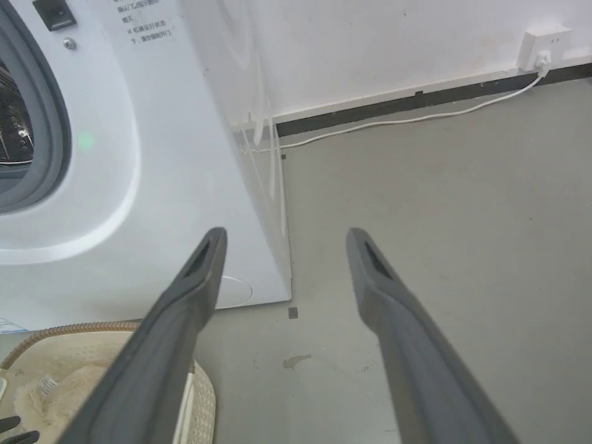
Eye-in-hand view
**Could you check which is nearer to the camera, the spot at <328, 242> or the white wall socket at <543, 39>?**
spot at <328, 242>

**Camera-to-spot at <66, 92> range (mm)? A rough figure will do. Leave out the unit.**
244

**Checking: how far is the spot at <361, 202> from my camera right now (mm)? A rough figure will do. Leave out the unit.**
677

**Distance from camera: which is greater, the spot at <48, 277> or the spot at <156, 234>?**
spot at <48, 277>

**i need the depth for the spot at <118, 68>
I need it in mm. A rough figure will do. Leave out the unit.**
217

